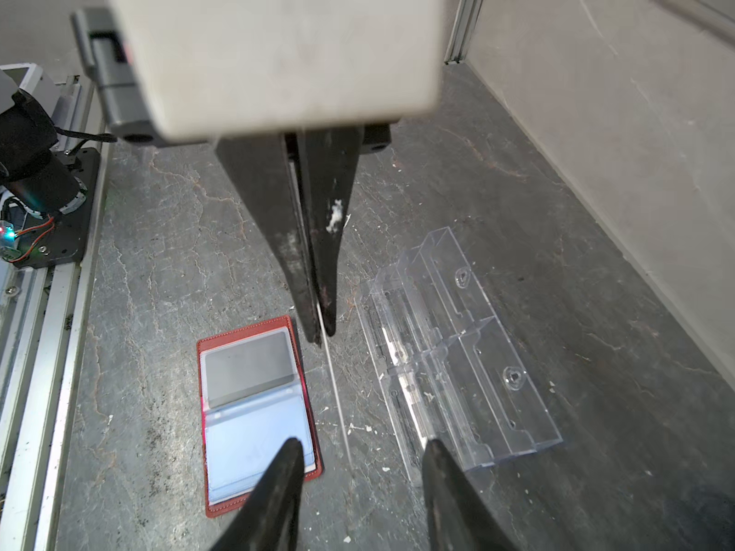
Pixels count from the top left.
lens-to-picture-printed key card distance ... picture-printed key card not found
dark grey card position in the image ... [247, 367]
